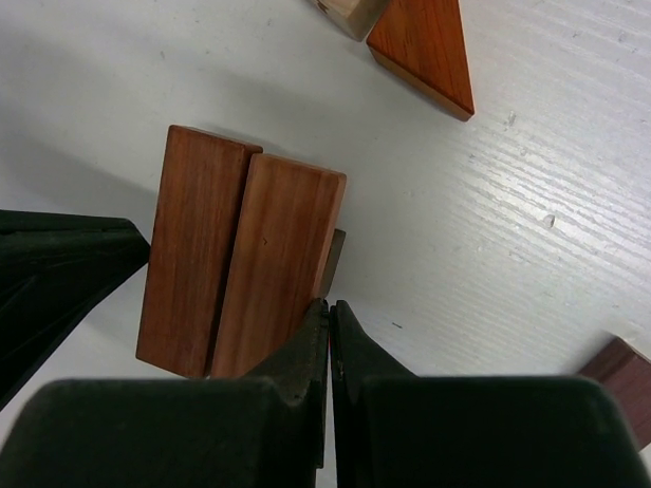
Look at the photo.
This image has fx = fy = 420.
Estimate how far from the lens point (249, 364) is. Tell me briefly. 0.146m, roughly.
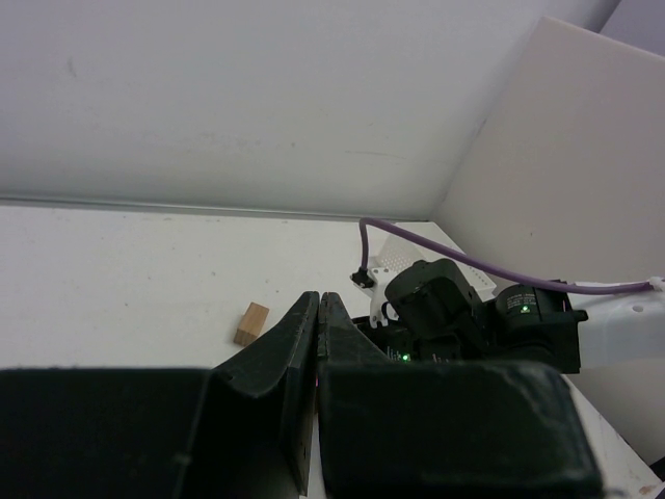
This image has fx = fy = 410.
Estimate how far from the lens point (498, 395) is. Tell me briefly. 0.032m, roughly.
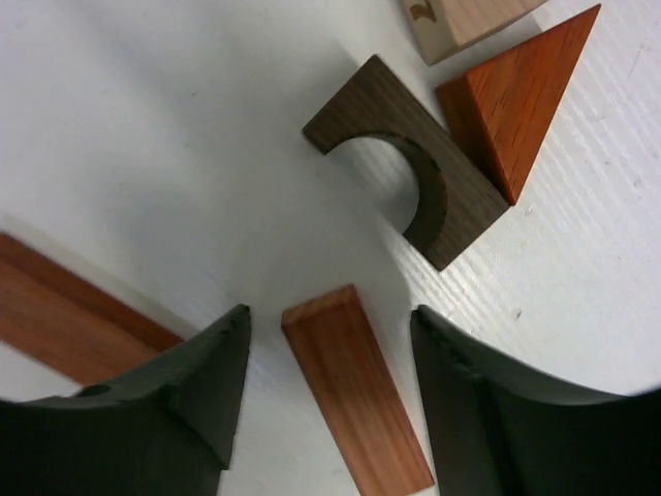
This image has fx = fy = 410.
Estimate how far from the lens point (100, 305) is. Tell me briefly. 0.143m, roughly.
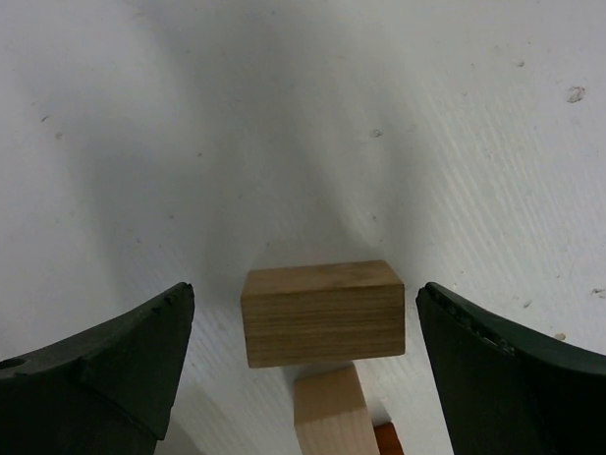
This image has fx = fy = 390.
Estimate how far from the lens point (67, 202) is. Tell me briefly. 0.155m, roughly.
